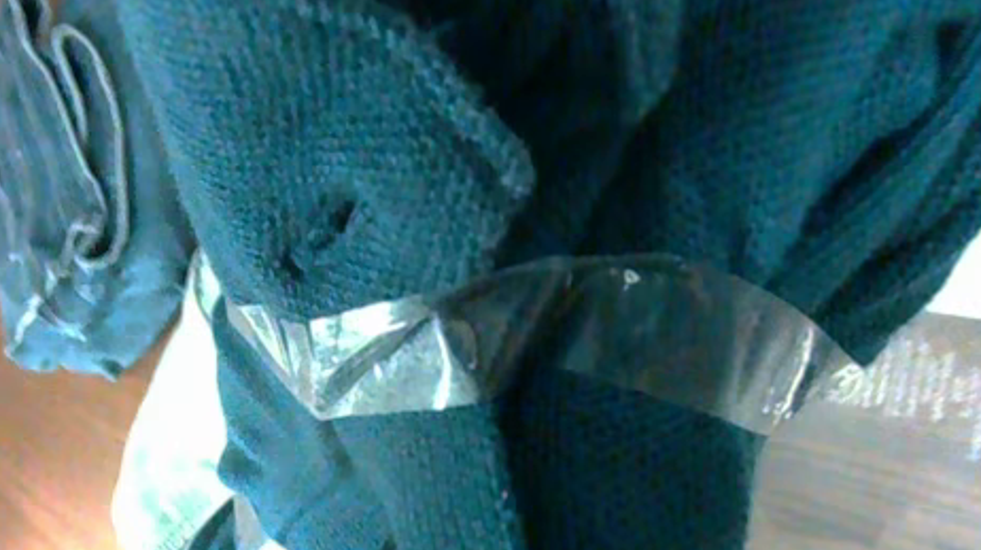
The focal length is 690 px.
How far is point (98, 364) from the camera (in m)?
0.488
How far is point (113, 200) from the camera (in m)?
0.421
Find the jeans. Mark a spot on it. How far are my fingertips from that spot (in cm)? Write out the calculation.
Where the fingertips would meet: pixel (491, 526), depth ≈ 9.5 cm
Jeans: pixel (85, 221), depth ≈ 41.1 cm
Forward = object depth − fingertip depth = 41.1 − 9.5 = 31.6 cm
Right of the fingertips ≈ -24.4 cm
Down from the fingertips ≈ -6.6 cm
Straight-line distance = √(forward² + right² + down²) = √(31.6² + (-24.4)² + (-6.6)²) = 40.5 cm
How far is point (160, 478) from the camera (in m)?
0.410
